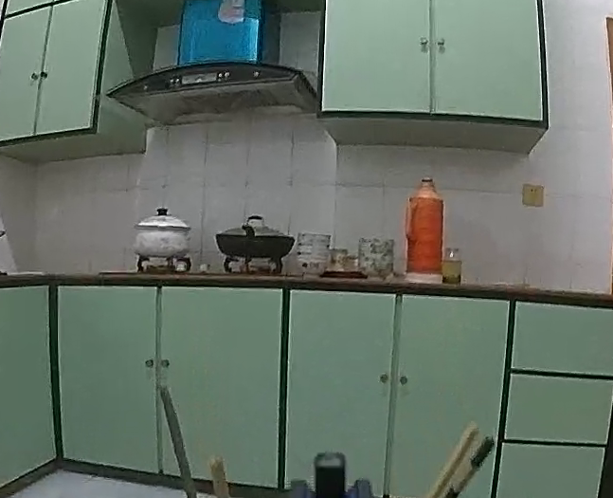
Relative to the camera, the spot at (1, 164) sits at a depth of 8 feet.
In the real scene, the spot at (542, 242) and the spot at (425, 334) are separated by 3 feet, point to point.
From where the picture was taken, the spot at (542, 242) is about 8 feet away.
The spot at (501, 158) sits 8 feet from the camera.
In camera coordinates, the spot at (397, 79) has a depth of 7 feet.
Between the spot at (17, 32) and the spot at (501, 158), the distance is 7 feet.
